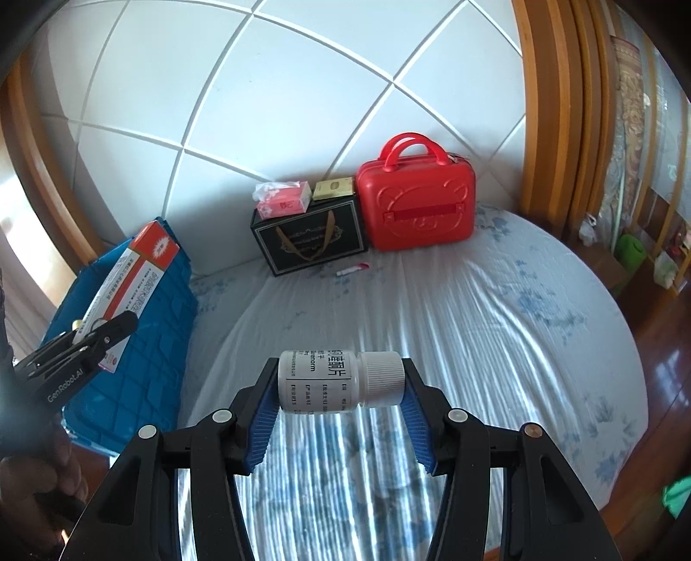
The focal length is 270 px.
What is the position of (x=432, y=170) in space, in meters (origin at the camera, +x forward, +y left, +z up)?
(0.543, -0.212, 0.287)

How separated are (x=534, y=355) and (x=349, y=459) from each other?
0.405 metres

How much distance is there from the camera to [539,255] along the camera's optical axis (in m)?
0.584

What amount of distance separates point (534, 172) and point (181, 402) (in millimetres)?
1223

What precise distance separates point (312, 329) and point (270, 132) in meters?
0.520

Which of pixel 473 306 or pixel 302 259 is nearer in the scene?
pixel 473 306

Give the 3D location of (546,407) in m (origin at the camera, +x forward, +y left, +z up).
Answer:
(0.343, -0.375, -0.205)

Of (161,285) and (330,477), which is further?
(161,285)

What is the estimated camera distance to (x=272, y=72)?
0.471 meters

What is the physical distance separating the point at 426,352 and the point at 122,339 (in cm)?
48.5

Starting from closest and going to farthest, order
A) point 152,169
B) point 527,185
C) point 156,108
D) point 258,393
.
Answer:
point 258,393 < point 156,108 < point 152,169 < point 527,185

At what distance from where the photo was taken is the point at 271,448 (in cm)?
42.5

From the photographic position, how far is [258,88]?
495 mm

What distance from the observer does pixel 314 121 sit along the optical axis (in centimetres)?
58.8

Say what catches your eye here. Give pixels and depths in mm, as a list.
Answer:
- gold box (333, 189): 644 mm
- small pink tube (352, 270): 701 mm
- carton (130, 285): 170 mm
- pink tissue pack (283, 201): 584 mm
- red case (417, 199): 582 mm
- white pill bottle (328, 380): 103 mm

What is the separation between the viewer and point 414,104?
22.67 inches

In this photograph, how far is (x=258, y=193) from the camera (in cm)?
61.5

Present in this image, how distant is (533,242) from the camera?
61.9 centimetres
